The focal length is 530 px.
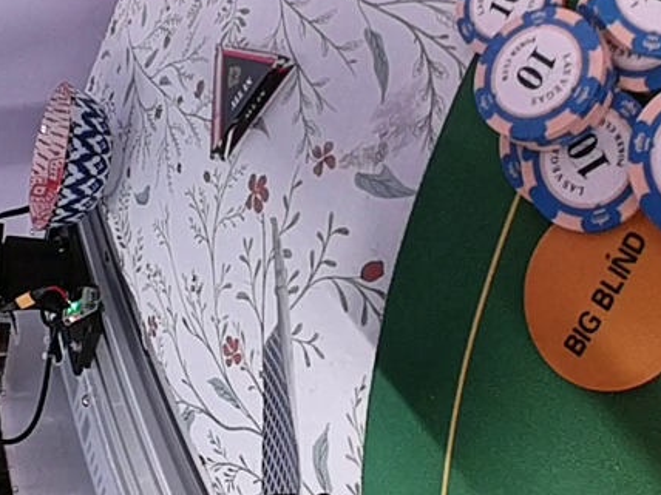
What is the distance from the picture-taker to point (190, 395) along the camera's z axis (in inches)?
10.80

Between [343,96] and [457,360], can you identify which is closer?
[457,360]

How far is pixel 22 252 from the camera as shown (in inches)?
15.48

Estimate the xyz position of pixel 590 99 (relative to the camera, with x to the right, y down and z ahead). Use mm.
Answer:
(64, -36, 115)

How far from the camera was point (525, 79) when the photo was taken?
0.13 m

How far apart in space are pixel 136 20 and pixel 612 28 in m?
0.40

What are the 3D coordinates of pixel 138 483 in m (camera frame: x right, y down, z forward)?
(-0.129, 0.162, 0.318)

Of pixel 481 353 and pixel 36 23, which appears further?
pixel 36 23

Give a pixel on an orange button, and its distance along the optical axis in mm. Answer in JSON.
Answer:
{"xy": [612, 303], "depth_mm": 120}

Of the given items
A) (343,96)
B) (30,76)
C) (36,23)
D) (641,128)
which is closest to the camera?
(641,128)

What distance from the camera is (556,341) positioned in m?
0.13

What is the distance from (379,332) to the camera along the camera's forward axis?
0.18 meters

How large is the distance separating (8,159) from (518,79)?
62.6cm

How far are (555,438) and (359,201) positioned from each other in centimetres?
11.0

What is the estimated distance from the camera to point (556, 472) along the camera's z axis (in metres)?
0.13

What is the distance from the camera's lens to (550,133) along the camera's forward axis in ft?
0.40

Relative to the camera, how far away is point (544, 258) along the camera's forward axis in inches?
5.34

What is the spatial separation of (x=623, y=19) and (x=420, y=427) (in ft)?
0.45
